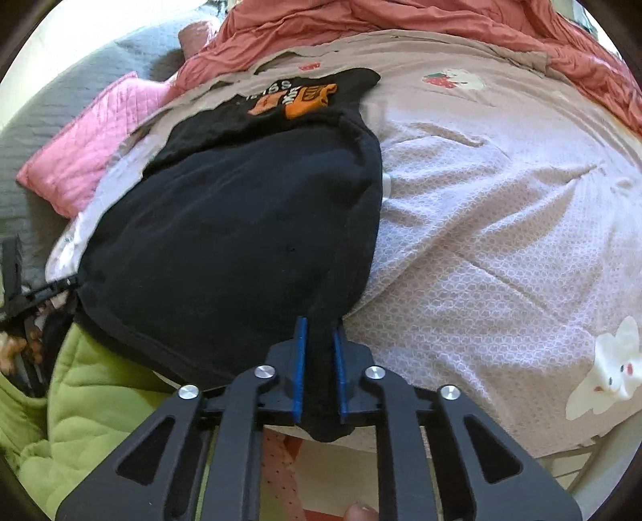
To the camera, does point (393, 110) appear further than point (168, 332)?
Yes

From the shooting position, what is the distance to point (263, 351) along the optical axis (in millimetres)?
128

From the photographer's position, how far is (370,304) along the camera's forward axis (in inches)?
4.93

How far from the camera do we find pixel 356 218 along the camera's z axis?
5.23 inches

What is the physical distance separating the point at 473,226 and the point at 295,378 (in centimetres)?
12.2

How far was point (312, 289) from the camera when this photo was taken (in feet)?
0.44

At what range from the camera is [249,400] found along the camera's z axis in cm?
6.2

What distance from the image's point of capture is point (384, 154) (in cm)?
17.4

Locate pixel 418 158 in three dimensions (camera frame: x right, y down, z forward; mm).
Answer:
(76, -80, 164)

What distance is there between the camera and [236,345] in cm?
13.3

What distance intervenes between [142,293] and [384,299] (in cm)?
19.6

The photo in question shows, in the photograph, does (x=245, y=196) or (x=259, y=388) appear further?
(x=245, y=196)

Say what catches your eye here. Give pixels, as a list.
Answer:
- red blanket (401,20)

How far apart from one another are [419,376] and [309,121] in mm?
262

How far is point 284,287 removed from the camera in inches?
5.40

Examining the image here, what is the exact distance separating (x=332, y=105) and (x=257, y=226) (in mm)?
185

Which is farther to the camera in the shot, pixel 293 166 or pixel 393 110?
pixel 393 110

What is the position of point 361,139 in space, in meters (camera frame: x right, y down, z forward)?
(0.034, -0.100, 0.178)
